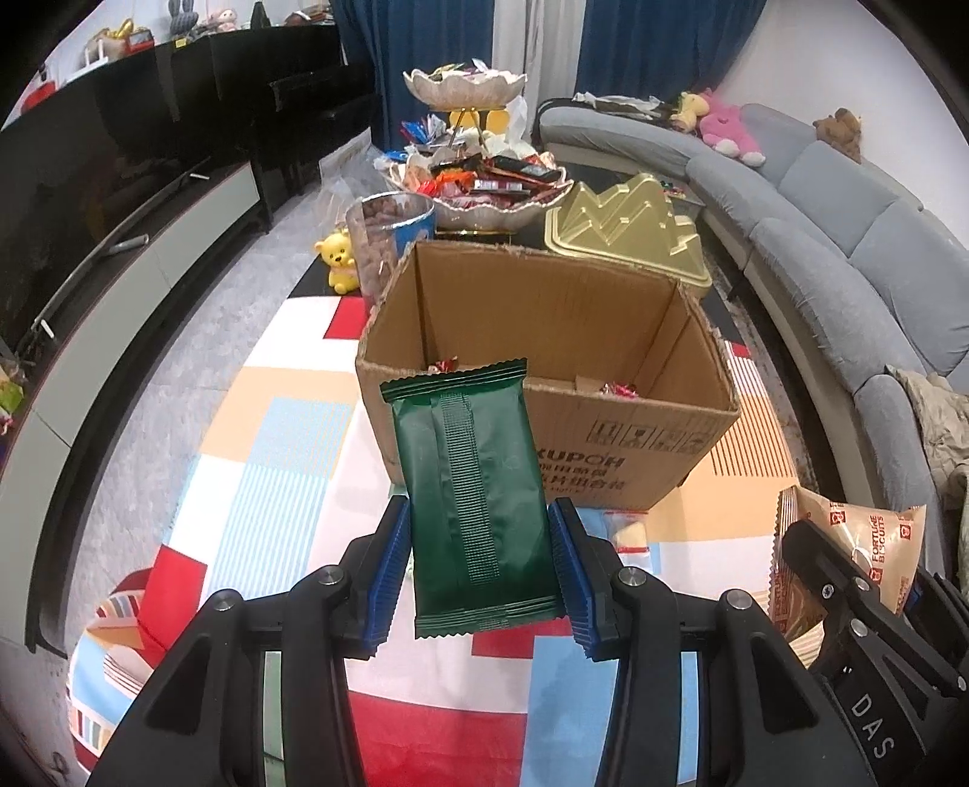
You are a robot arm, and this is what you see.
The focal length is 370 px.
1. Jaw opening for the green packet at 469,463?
1.7 inches.
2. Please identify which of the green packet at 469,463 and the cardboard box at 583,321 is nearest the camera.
The green packet.
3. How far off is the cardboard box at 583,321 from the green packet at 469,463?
9.7 inches.
